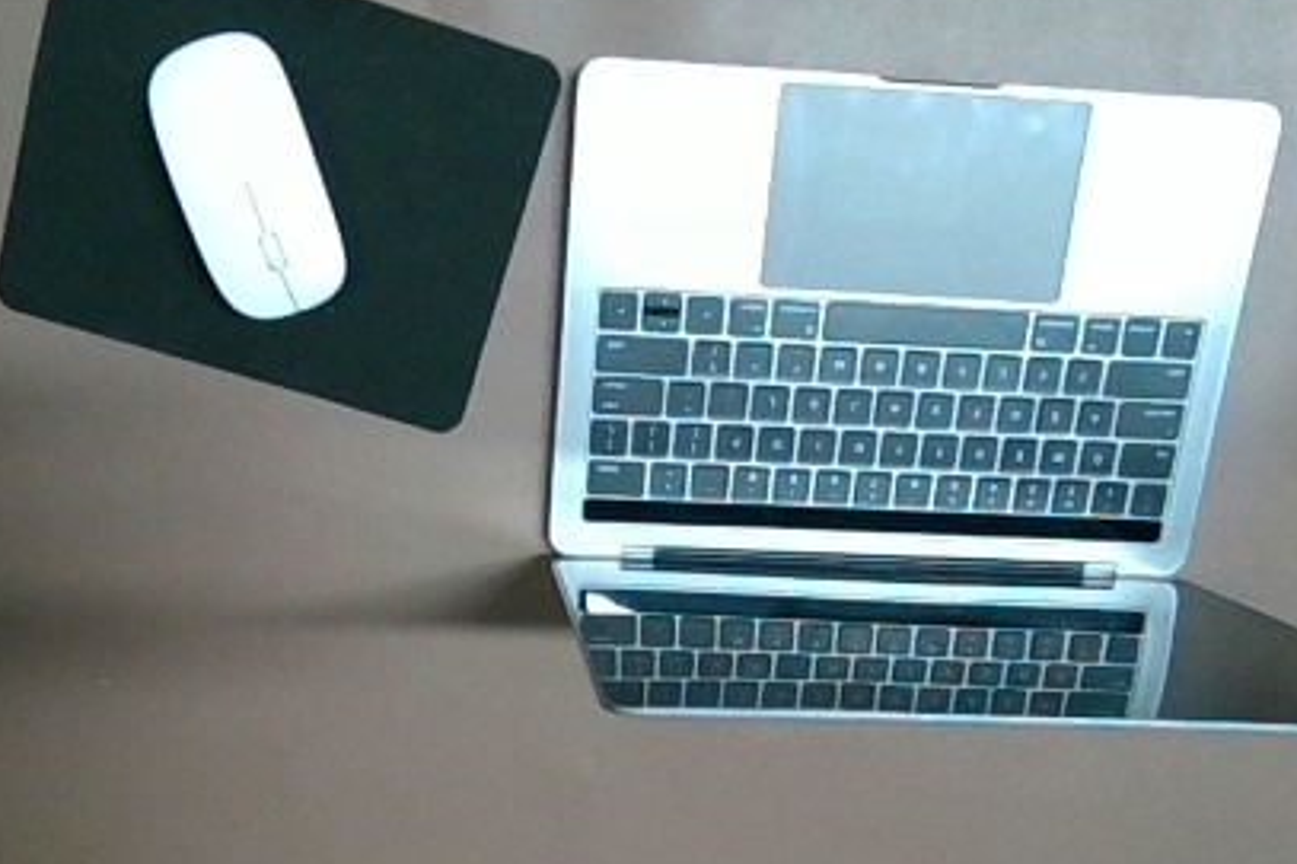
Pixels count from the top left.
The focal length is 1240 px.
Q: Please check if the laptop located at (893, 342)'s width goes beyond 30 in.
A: No.
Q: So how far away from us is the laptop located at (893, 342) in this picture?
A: Roughly 21.4 in.
